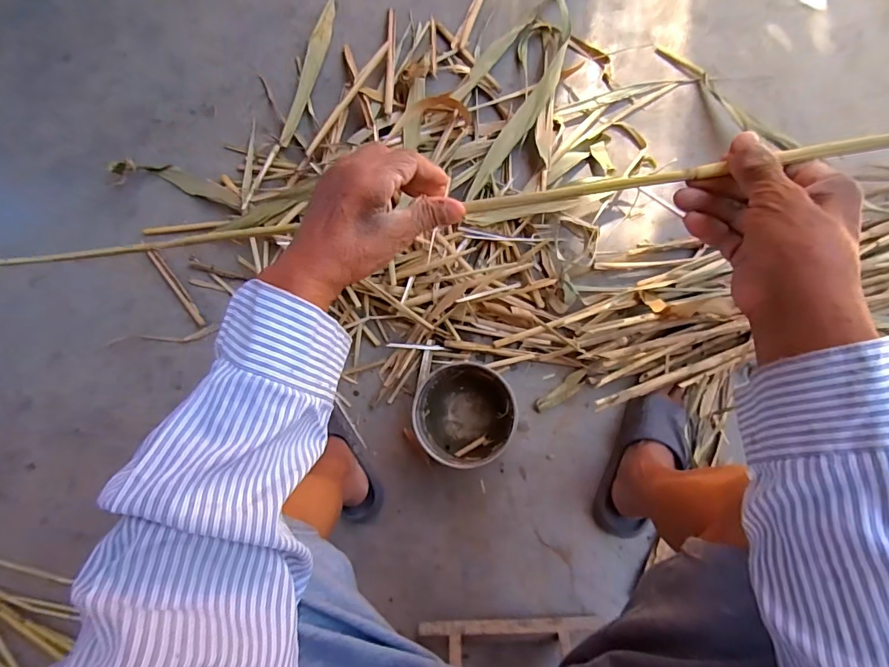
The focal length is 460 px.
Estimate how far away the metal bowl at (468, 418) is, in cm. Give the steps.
Edge pixels: (466, 361), (466, 469)
Actual span ≈ 17.6 cm
Span in pixels = 469 − 361 = 108 px
Distance from the camera = focal length × actual span ÷ span in pixels = 460 × 17.6 ÷ 108 = 75.0 cm
